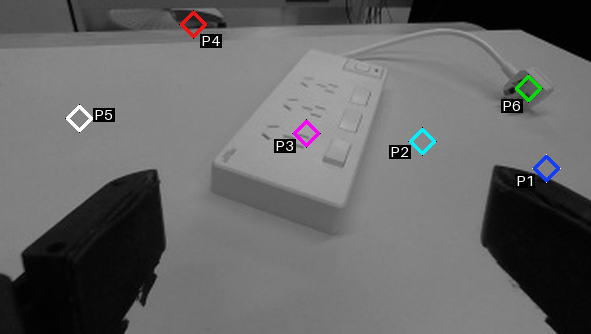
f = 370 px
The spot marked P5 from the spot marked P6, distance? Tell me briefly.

The distance is about 42.3 centimeters.

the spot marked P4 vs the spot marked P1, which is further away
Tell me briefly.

The more distant is the spot marked P4.

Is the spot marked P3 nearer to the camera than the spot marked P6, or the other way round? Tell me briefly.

That's the spot marked P3.

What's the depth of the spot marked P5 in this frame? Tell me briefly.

27.8 centimeters or so.

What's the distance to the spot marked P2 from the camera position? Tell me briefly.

Roughly 31.9 centimeters.

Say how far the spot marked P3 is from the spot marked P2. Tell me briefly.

~11.8 centimeters

